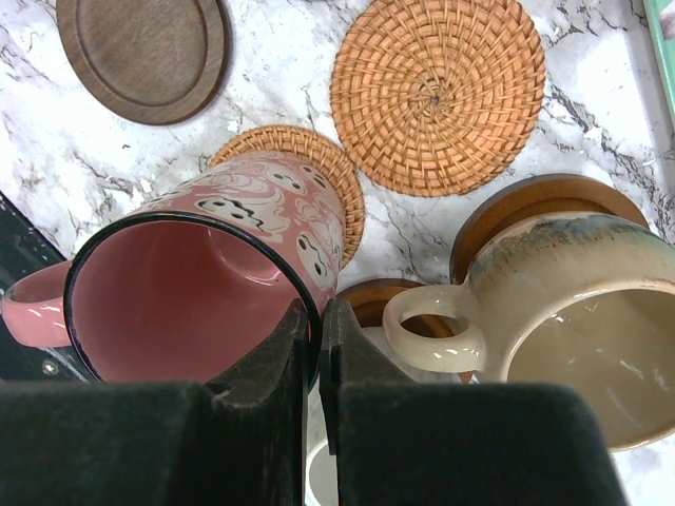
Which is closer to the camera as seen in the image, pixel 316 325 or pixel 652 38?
pixel 316 325

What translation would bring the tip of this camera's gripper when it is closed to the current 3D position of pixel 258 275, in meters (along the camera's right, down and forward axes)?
(-0.037, -0.007, 0.079)

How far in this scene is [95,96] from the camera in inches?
8.90

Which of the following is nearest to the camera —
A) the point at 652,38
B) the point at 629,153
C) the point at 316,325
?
the point at 316,325

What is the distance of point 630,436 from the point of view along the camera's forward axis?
0.576 feet

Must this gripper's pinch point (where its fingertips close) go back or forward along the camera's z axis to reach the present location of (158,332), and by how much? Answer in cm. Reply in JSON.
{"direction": "forward", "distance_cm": 2.2}

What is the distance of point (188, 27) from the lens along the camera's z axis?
208mm

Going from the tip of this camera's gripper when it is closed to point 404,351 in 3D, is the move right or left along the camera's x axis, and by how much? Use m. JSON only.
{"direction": "right", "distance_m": 0.036}

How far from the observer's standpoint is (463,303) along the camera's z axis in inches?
7.82

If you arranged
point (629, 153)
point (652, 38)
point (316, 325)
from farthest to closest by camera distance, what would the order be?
point (629, 153), point (652, 38), point (316, 325)

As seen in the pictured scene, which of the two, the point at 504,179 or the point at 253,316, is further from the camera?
the point at 504,179

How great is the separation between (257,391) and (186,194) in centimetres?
8.7

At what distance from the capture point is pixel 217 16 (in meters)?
0.203

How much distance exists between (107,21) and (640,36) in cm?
26.4

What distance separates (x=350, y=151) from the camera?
0.743ft

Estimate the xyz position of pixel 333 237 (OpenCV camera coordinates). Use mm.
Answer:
(-2, -7, 176)

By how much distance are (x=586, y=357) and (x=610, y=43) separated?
0.159 m

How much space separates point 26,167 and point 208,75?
13.5 centimetres

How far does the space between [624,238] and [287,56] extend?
17.7 cm

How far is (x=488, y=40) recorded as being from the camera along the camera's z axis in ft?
0.651

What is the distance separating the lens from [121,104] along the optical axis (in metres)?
0.226

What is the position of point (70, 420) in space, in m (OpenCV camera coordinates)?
(-0.021, 0.013, 0.032)

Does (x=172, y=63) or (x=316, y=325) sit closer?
(x=316, y=325)

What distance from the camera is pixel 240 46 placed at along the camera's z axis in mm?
214

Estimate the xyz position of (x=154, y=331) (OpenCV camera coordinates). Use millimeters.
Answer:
(-76, 32, 170)

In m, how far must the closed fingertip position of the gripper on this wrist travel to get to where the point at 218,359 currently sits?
0.063

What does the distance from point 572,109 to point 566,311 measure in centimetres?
11.2
